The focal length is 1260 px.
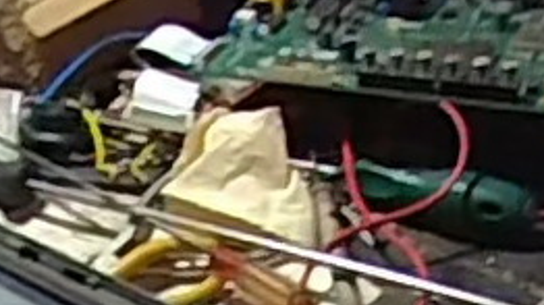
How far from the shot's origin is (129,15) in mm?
768

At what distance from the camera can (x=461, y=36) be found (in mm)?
709

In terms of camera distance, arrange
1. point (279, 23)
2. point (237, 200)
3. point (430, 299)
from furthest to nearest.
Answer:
point (279, 23) → point (237, 200) → point (430, 299)

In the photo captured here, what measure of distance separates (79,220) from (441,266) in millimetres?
182

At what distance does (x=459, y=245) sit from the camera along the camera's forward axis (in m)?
0.595

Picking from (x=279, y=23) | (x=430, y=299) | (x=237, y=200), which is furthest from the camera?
(x=279, y=23)

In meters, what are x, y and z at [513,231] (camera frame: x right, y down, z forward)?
(0.115, 0.038, 0.598)

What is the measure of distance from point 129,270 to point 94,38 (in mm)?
218

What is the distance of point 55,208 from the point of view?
25.23 inches

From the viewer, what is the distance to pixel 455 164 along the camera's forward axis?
607mm

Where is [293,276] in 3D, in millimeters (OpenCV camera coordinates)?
(10, 57, 577)

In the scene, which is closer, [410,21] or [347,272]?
[347,272]

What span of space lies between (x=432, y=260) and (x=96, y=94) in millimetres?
274

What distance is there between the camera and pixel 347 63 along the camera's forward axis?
2.139 ft

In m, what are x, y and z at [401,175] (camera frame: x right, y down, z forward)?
(0.064, 0.011, 0.623)

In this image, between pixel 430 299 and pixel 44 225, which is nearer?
pixel 430 299

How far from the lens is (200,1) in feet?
2.687

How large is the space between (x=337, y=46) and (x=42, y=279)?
227 millimetres

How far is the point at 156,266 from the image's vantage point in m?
0.583

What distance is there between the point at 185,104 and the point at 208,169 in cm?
5.5

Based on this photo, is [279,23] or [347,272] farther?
[279,23]

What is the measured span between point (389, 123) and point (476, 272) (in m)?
0.101

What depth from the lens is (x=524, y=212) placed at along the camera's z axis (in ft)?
1.973
